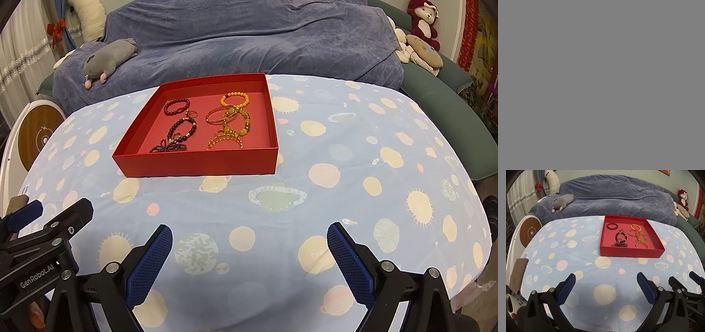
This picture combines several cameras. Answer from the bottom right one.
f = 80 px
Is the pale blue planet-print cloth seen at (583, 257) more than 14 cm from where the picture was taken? Yes.
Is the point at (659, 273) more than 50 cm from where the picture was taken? No.
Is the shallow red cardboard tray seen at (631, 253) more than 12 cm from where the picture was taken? Yes.
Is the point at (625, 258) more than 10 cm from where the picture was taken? Yes.
